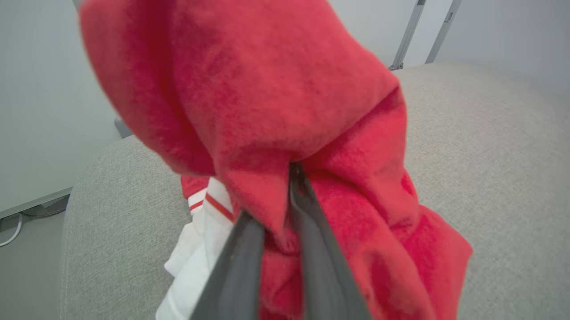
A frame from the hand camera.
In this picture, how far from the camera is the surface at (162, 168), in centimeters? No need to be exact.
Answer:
25cm
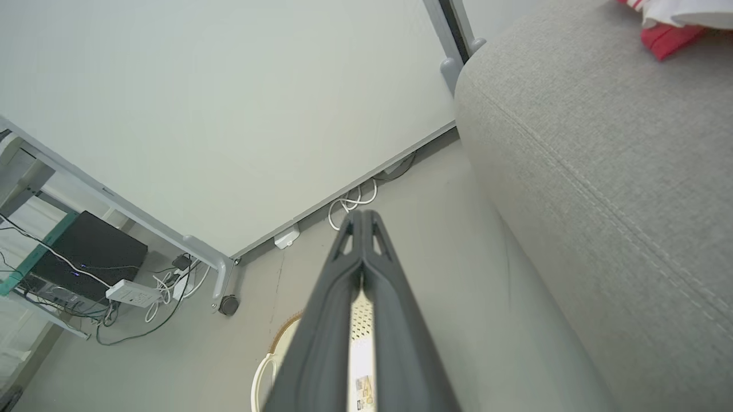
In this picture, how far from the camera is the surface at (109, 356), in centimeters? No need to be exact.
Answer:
126cm
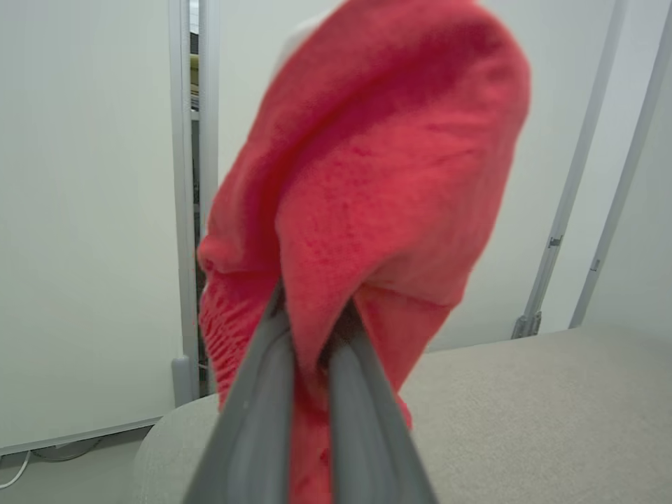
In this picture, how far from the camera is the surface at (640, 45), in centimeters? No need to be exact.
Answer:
89cm
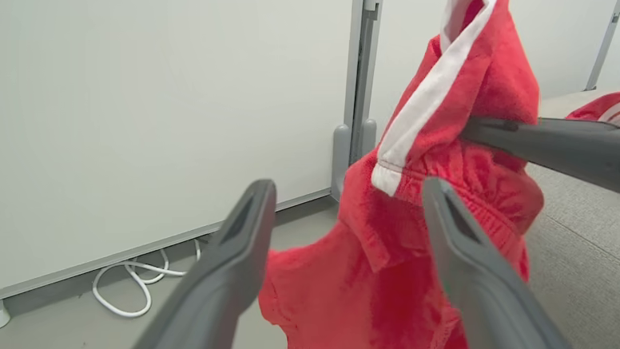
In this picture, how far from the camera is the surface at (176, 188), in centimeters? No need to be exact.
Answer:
76cm
